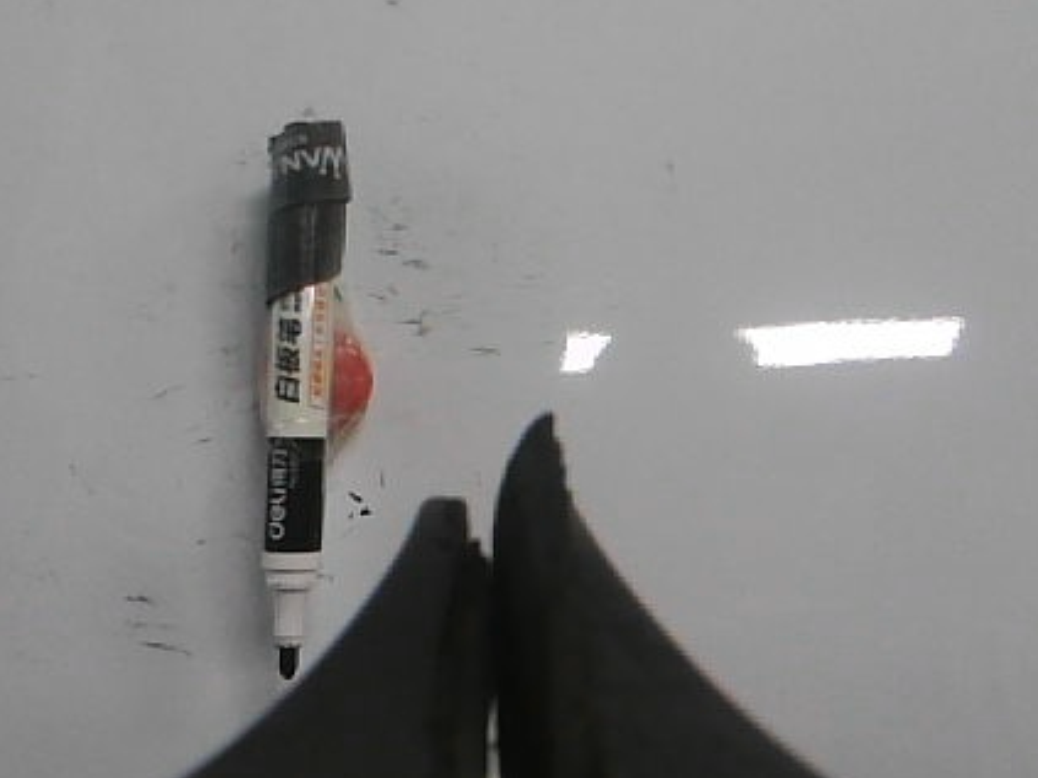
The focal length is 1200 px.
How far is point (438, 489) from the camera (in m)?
0.326
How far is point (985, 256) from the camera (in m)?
0.332
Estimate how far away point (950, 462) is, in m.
0.326
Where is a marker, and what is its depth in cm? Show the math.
Pixel: (307, 224)
Edges: (300, 644), (310, 124)
Apparent size = √((310 − 300)² + (644 − 124)²) = 520 px
Physical size ≈ 13.0 cm
Depth = focal length × physical size ÷ apparent size = 1200 × 13.0 ÷ 520 = 30.0 cm
